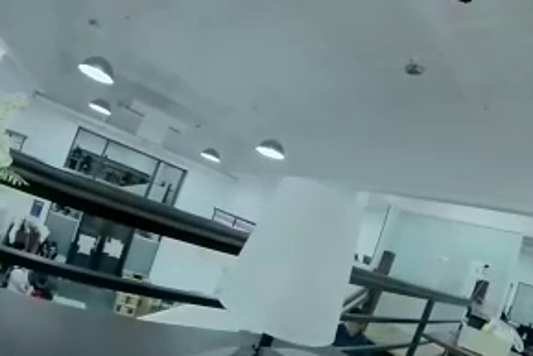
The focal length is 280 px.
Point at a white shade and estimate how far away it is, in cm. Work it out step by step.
Location: (284, 286)
Edge pixels: (272, 335), (317, 183)
Apparent size = sqrt((317 - 272)^2 + (335 - 183)^2) = 159 px
Physical size ≈ 18.9 cm
Depth = focal length * physical size / apparent size = 280 * 18.9 / 159 = 33.3 cm
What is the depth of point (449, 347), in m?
1.440
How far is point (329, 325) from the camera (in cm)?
31.4
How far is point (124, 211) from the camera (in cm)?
62.9
